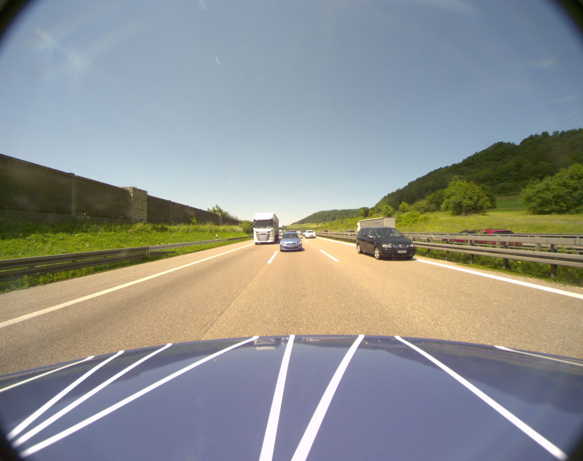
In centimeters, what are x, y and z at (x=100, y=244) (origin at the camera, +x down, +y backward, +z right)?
(73, -1316, -1234)

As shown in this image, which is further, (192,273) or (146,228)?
(146,228)

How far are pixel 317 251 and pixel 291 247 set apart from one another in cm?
205

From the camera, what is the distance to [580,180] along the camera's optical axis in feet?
136

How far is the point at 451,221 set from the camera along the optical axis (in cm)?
4214

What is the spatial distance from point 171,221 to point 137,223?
654 centimetres

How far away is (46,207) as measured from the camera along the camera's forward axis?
12392 mm

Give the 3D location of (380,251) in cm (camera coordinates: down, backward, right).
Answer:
(92, -993, 424)

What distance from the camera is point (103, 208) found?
16.3 m

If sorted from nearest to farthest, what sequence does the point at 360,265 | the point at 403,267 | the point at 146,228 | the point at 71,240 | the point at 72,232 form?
the point at 403,267, the point at 360,265, the point at 71,240, the point at 72,232, the point at 146,228

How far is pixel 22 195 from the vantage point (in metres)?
11.2

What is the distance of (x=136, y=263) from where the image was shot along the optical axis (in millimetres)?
11092

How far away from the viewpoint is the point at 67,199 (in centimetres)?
1363

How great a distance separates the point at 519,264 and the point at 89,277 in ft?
50.6

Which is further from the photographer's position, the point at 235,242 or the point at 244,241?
the point at 244,241

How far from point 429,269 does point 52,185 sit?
21.3 metres

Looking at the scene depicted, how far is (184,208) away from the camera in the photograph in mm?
29725

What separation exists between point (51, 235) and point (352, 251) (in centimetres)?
1828

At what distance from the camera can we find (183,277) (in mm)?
7857

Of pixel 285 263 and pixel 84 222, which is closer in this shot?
pixel 285 263

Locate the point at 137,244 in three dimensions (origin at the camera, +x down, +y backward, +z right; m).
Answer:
(0.91, -16.34, -12.36)

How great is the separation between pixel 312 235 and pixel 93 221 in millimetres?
31447

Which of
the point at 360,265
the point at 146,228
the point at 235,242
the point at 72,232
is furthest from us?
the point at 235,242
